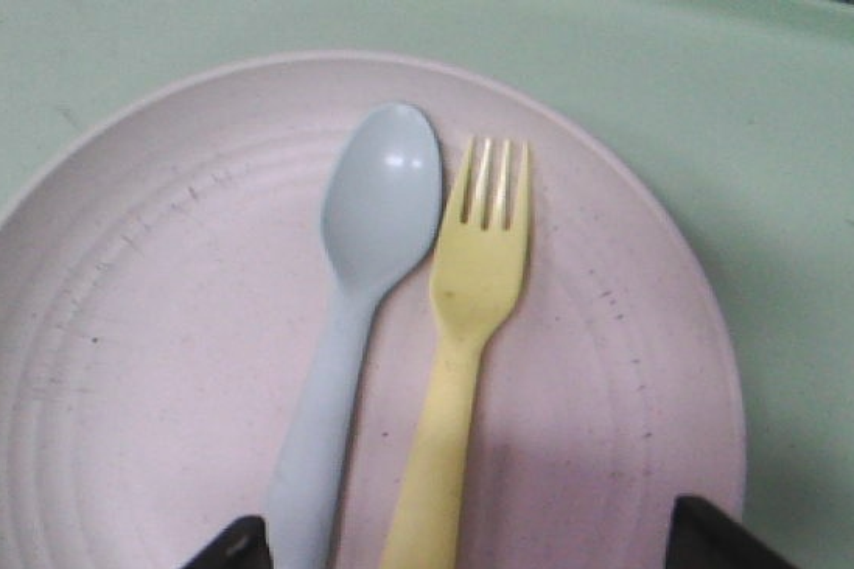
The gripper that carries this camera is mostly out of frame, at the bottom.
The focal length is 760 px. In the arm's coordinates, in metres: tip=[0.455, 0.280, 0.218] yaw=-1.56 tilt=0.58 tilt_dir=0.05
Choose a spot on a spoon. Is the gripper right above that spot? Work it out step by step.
Spoon: at (383, 193)
Where the gripper would land: (492, 549)
Error right in the picture ~ -0.027 m
Error up in the picture ~ 0.097 m
Picture right, in the arm's axes = (cos(yaw), sin(yaw)) = (cos(-1.56), sin(-1.56)) = (0.011, -1.000)
Picture up, in the arm's axes = (-sin(yaw), cos(yaw)) = (1.000, 0.011)
Move = error right * picture right + error up * picture up = -0.027 * (0.011, -1.000) + 0.097 * (1.000, 0.011) = (0.097, 0.028) m
Goal = tip + move = (0.455, 0.280) + (0.097, 0.028) = (0.552, 0.308) m
Distance to move = sqrt(0.097**2 + 0.028**2) = 0.101 m
Lined up (within 0.02 m)? 0.101 >= 0.02, so no
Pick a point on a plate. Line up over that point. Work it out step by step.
Plate: at (148, 291)
Where the gripper would land: (492, 549)
Error right in the picture ~ -0.095 m
Error up in the picture ~ 0.073 m
Picture right, in the arm's axes = (cos(yaw), sin(yaw)) = (cos(-1.56), sin(-1.56)) = (0.011, -1.000)
Picture up, in the arm's axes = (-sin(yaw), cos(yaw)) = (1.000, 0.011)
Move = error right * picture right + error up * picture up = -0.095 * (0.011, -1.000) + 0.073 * (1.000, 0.011) = (0.072, 0.096) m
Goal = tip + move = (0.455, 0.280) + (0.072, 0.096) = (0.527, 0.376) m
Distance to move = sqrt(0.072**2 + 0.096**2) = 0.120 m
Lined up already (within 0.02 m)? 0.120 >= 0.02, so no
